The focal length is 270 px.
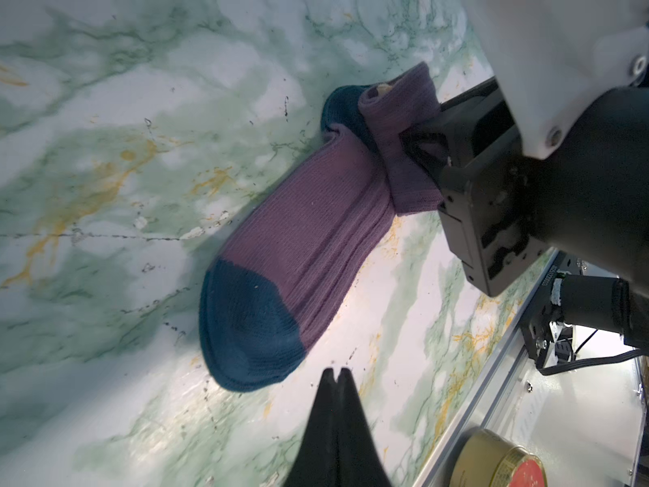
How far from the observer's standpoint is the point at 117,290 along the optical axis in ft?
0.413

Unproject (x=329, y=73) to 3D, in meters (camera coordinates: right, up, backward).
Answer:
(0.004, 0.111, -0.183)

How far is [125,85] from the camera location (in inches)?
4.91

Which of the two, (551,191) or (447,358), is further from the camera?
(447,358)

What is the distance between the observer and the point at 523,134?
3.32 inches

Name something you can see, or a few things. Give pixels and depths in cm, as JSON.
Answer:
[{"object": "socks", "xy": [299, 235], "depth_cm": 16.6}]

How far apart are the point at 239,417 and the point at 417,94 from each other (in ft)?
0.648

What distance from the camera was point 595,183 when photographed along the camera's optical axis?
0.081m

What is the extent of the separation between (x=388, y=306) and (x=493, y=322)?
0.524ft

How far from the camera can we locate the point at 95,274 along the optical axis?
122 millimetres

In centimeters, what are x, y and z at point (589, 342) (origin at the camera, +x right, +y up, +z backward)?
(42.9, -15.0, -43.3)

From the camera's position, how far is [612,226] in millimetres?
80

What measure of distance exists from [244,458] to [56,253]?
13.0 cm

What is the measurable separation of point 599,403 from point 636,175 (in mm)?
619

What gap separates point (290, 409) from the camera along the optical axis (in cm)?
17.1

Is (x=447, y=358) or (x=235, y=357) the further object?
(x=447, y=358)

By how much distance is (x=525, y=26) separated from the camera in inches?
2.93

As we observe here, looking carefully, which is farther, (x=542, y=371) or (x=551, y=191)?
(x=542, y=371)
